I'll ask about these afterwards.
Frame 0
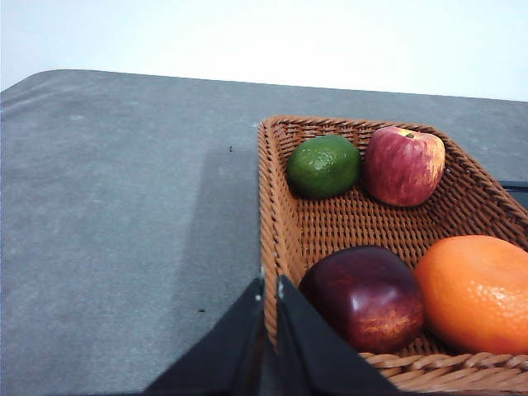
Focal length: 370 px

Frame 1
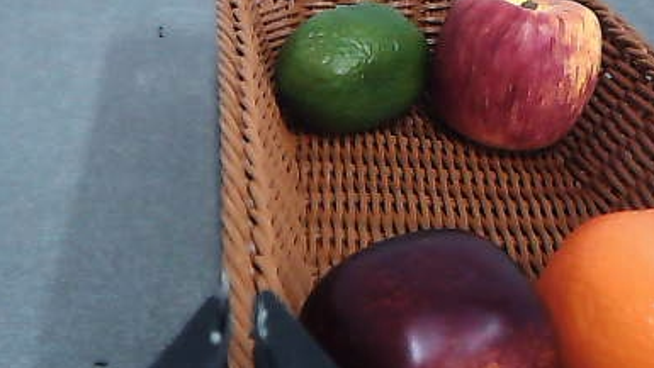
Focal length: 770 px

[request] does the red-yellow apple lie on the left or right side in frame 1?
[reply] right
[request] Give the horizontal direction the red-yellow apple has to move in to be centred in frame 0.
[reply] left
